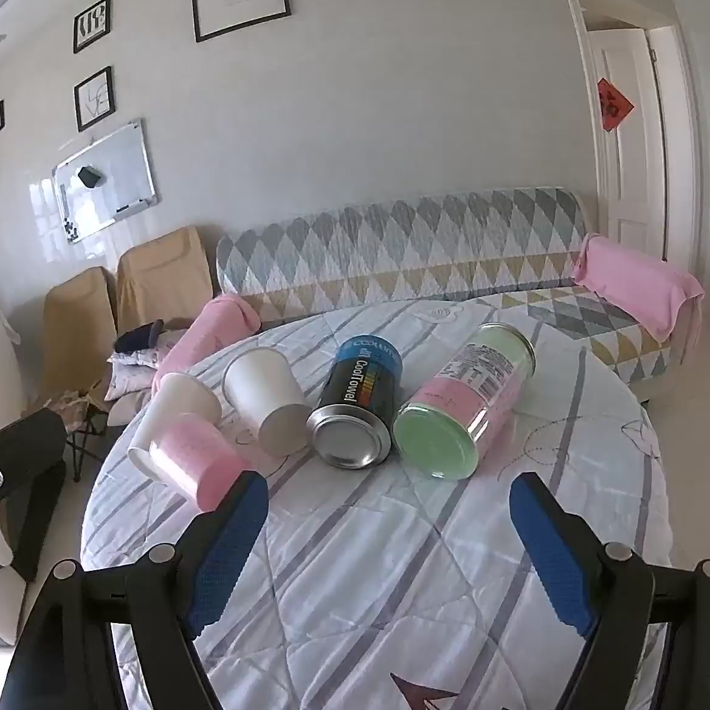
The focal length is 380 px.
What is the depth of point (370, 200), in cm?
141.0
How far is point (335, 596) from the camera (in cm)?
18.5
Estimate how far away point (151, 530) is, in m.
0.234
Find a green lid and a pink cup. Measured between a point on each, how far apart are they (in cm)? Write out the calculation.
Green lid: at (436, 445), depth: about 24.1 cm
Pink cup: at (193, 456), depth: about 23.2 cm
Gap in the image plane: about 16.7 cm
Depth gap = 24.1 - 23.2 = 0.9 cm
Straight-line distance = sqrt(gap in the image plane^2 + depth gap^2) = sqrt(16.7^2 + 0.9^2) = 16.7 cm
